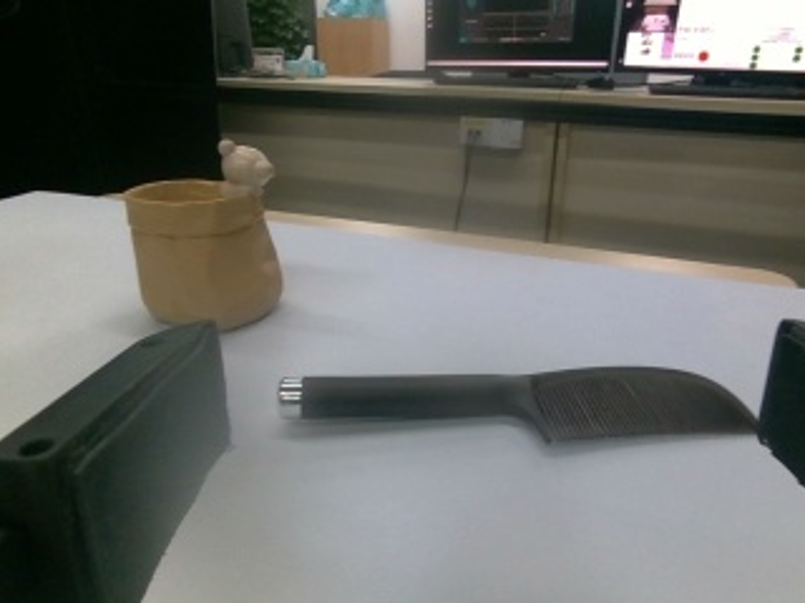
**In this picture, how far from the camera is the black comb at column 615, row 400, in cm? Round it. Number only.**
25

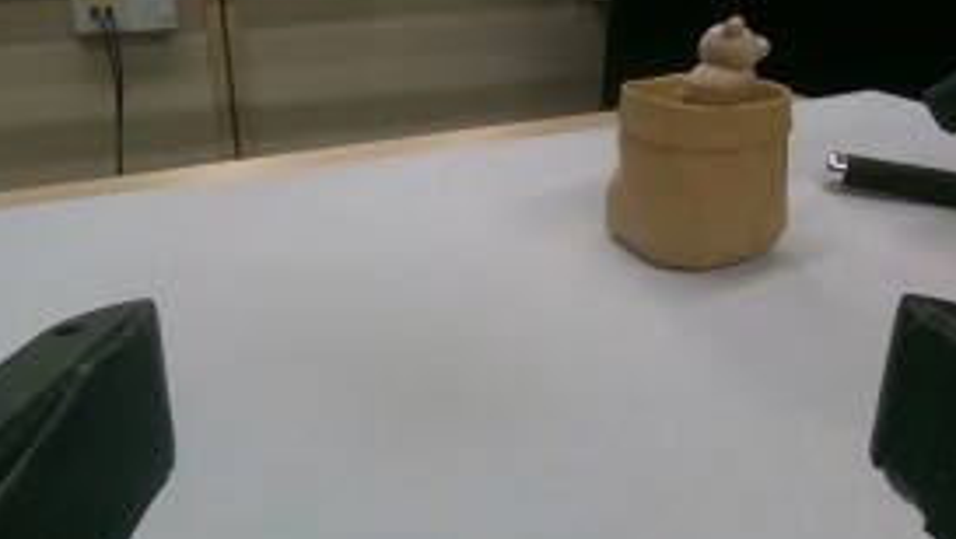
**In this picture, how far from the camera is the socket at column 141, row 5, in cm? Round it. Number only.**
134

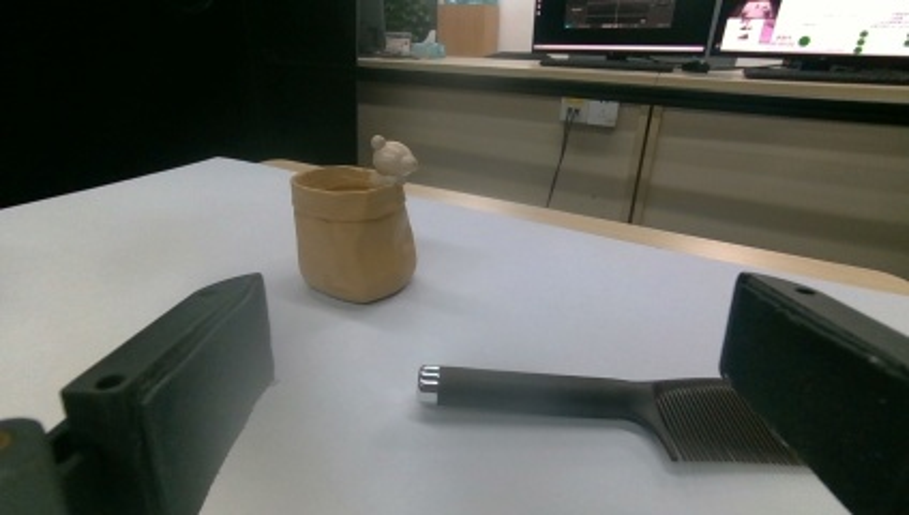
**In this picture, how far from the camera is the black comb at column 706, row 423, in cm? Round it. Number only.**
21

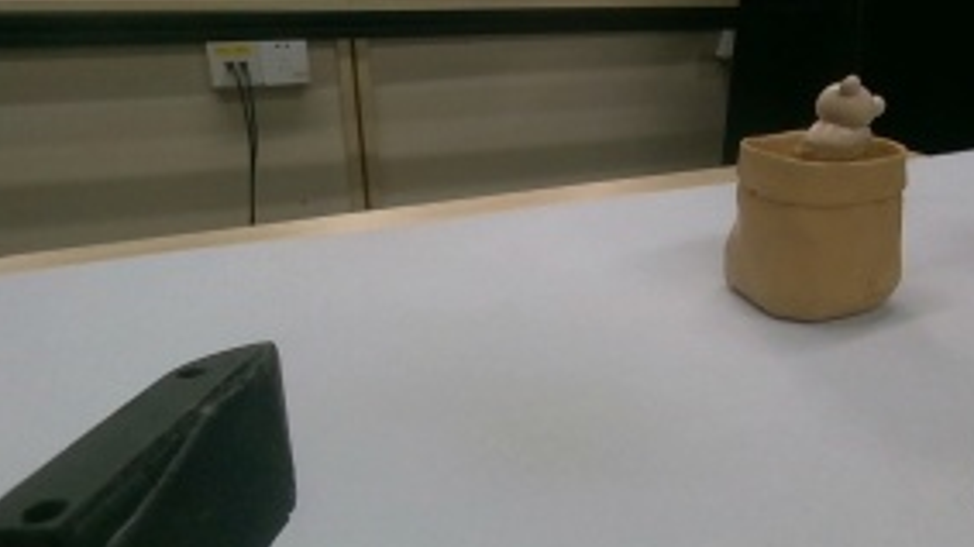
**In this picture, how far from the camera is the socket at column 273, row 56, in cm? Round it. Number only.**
135

